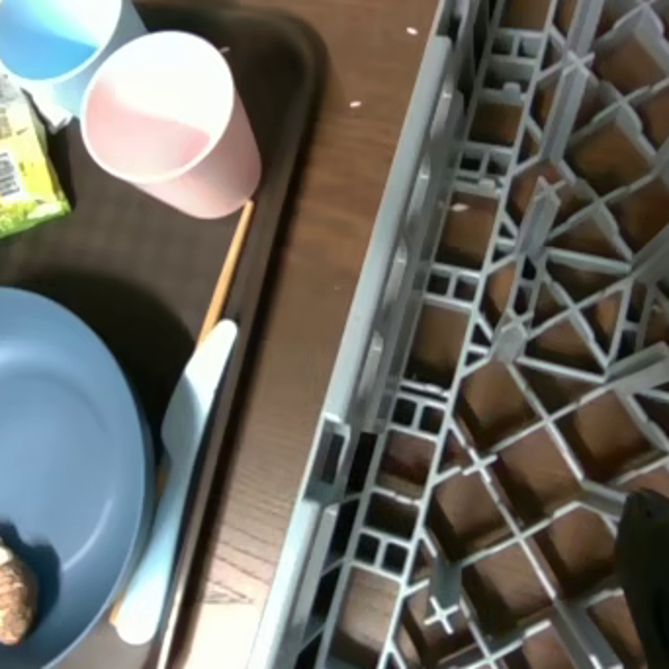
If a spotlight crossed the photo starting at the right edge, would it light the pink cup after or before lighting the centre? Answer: after
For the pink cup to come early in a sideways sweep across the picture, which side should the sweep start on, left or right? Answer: left
